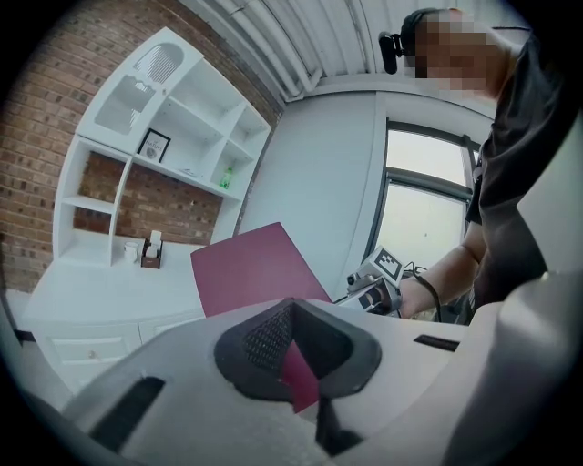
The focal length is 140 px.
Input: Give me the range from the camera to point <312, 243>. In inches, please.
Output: ~39.5 inches
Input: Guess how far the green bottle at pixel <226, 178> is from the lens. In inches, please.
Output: ~38.6 inches
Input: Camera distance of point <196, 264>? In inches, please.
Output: ~7.6 inches
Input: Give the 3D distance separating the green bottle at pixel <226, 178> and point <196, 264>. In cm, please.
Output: ~97.6 centimetres
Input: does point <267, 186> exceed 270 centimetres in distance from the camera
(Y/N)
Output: N
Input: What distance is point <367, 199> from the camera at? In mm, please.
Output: ~864 millimetres
